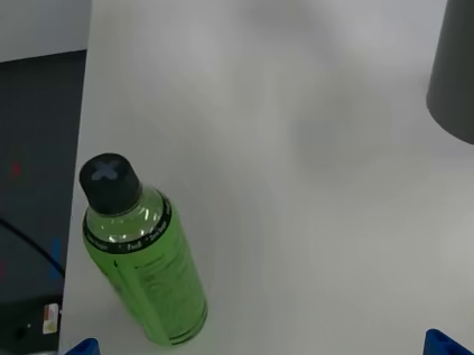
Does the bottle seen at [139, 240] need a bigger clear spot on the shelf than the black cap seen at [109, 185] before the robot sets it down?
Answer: Yes.
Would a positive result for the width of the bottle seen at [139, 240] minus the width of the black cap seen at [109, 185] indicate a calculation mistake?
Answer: No.
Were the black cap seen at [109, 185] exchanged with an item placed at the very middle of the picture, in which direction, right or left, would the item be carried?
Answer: Left.
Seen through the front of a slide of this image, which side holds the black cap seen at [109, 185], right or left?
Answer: Left.
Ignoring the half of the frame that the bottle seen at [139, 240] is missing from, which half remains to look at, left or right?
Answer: Left.
